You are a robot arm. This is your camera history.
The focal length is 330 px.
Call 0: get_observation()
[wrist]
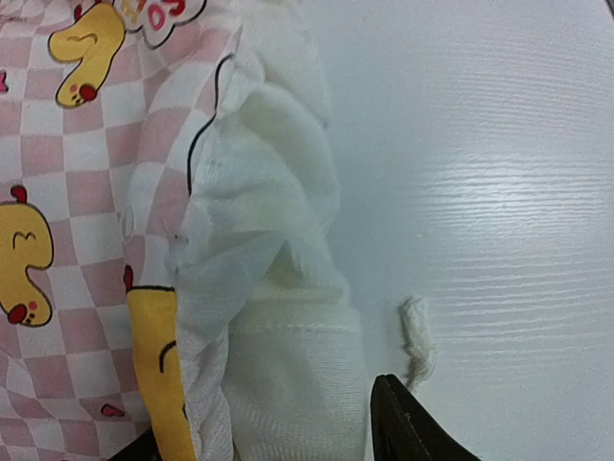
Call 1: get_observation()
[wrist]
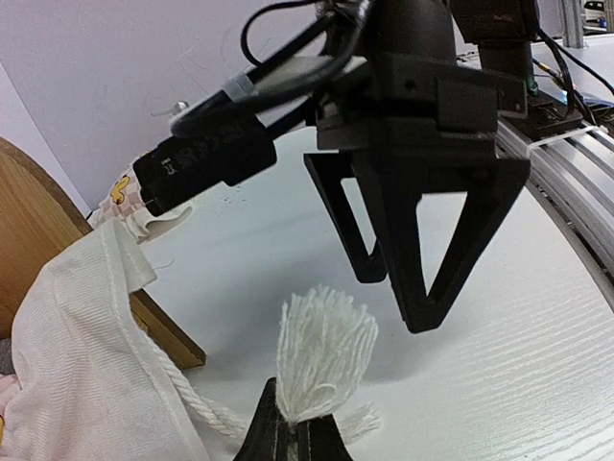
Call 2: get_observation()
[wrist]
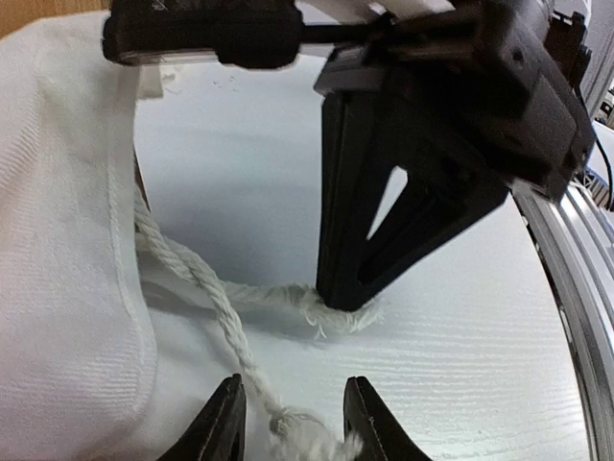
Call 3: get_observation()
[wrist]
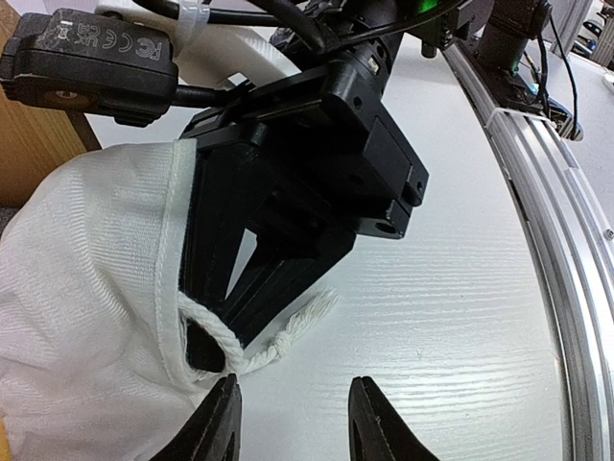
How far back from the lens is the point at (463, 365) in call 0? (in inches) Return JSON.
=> {"value_in": 6.5}
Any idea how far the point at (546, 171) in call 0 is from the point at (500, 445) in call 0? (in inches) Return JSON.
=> {"value_in": 7.0}
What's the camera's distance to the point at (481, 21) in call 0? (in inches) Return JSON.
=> {"value_in": 6.7}
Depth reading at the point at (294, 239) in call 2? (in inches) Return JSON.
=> {"value_in": 7.1}
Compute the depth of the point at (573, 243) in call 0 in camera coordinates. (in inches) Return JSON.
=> {"value_in": 5.9}
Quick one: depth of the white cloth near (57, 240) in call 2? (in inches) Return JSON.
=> {"value_in": 3.1}
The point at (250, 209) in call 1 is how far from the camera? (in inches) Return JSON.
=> {"value_in": 13.7}
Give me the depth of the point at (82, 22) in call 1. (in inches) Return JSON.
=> {"value_in": 16.1}
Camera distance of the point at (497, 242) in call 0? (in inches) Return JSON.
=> {"value_in": 6.5}
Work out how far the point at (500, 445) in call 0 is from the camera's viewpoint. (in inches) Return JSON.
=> {"value_in": 6.0}
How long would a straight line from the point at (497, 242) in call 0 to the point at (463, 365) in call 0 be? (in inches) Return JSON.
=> {"value_in": 3.0}
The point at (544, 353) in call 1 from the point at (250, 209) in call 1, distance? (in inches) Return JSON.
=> {"value_in": 11.7}
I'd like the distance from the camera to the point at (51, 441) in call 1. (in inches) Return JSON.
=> {"value_in": 3.1}
